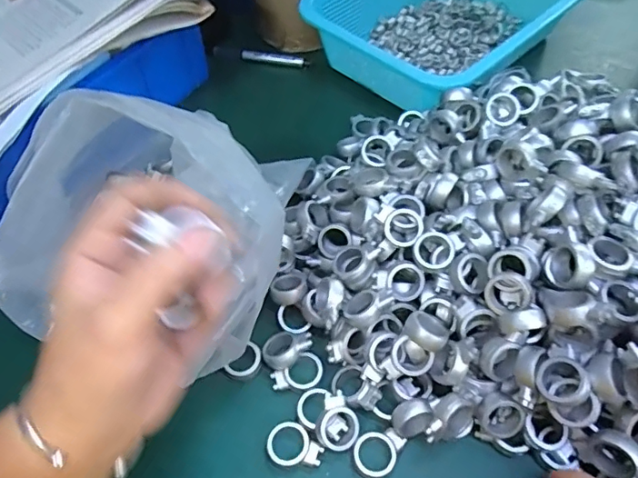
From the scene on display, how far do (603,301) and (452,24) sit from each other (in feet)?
1.231

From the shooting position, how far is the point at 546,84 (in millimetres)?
396

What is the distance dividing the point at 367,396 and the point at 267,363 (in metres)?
0.071

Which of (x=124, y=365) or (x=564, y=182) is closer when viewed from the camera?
(x=124, y=365)

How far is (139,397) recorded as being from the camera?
0.218 m

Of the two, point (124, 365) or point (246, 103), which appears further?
point (246, 103)

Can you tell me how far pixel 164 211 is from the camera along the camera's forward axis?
0.712 ft

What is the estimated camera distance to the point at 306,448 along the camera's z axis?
306 millimetres

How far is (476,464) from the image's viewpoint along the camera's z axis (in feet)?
0.995

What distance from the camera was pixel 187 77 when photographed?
0.488m

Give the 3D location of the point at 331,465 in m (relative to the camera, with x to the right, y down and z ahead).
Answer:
(0.007, 0.137, 0.306)

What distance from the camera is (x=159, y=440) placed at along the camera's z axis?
318 millimetres

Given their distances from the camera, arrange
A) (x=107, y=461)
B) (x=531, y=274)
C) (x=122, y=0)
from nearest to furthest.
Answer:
(x=107, y=461) < (x=531, y=274) < (x=122, y=0)

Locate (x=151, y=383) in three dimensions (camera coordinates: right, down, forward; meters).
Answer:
(-0.073, 0.063, 0.220)

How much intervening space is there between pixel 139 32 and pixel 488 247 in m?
0.315

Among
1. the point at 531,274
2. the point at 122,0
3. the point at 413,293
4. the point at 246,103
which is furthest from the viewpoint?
the point at 246,103

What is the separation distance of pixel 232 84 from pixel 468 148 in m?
0.269

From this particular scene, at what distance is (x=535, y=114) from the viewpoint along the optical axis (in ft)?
1.284

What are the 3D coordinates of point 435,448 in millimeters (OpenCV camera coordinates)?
(71, 128, 310)

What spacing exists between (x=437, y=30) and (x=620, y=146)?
0.908 feet

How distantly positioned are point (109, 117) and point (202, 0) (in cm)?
17.9

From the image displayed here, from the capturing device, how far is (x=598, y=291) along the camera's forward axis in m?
0.284

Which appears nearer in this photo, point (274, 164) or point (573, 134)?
point (573, 134)
